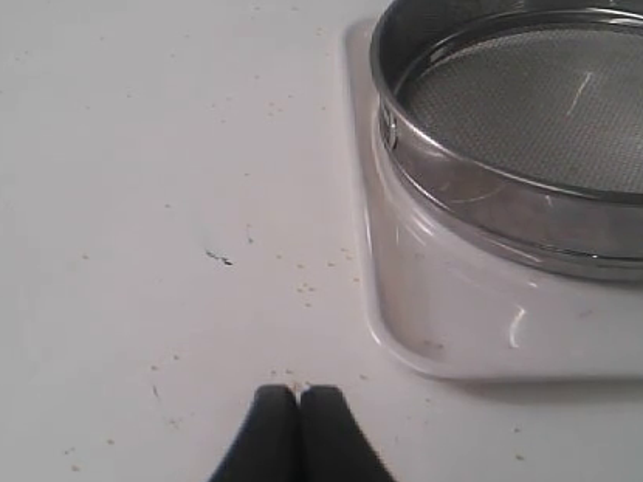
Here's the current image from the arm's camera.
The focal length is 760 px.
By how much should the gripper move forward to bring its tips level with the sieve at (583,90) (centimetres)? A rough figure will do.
29 centimetres
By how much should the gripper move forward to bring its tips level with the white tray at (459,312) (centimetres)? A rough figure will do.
17 centimetres
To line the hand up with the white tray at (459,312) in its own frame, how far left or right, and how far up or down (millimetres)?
right by 66 millimetres, then down by 60 millimetres
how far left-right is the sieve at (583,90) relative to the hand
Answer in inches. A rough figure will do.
right by 6 inches
